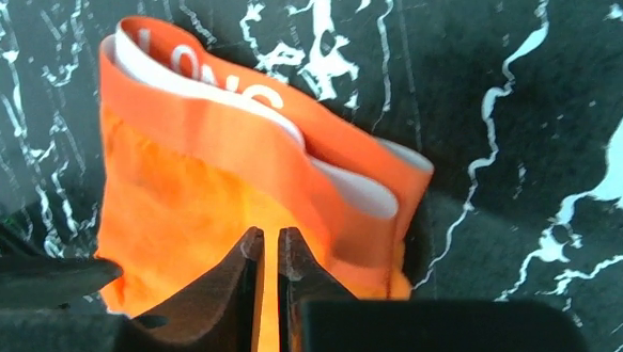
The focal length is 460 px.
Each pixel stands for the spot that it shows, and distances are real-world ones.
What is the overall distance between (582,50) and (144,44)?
158 mm

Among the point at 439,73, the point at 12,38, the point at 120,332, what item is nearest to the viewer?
the point at 120,332

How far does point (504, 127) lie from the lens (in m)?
0.144

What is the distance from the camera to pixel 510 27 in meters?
0.131

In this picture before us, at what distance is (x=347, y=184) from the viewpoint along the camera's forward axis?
0.166 m

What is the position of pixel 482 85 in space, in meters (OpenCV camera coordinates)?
(0.052, -0.027, 0.143)

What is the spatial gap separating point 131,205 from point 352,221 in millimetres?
132

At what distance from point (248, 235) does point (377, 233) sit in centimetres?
5.5

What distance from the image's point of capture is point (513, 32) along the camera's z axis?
0.432ft

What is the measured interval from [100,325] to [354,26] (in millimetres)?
139

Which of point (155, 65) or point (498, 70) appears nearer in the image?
point (498, 70)

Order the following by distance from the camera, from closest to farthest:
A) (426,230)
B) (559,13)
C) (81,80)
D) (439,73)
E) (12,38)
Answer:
(559,13)
(439,73)
(426,230)
(81,80)
(12,38)

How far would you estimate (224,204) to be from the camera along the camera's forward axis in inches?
8.32

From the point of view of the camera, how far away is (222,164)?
0.188m

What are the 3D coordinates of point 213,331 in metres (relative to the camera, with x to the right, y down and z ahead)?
(-0.014, 0.022, 0.065)

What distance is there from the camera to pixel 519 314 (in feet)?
0.112

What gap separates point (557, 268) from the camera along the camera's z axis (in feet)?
0.511

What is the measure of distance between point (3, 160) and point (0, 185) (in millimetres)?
44

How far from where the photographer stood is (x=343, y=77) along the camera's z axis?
0.167 metres

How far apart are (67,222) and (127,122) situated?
0.650 feet

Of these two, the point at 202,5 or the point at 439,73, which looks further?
the point at 202,5

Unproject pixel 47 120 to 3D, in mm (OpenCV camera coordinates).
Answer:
(-175, -37, 299)

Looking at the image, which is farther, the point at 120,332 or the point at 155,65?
the point at 155,65
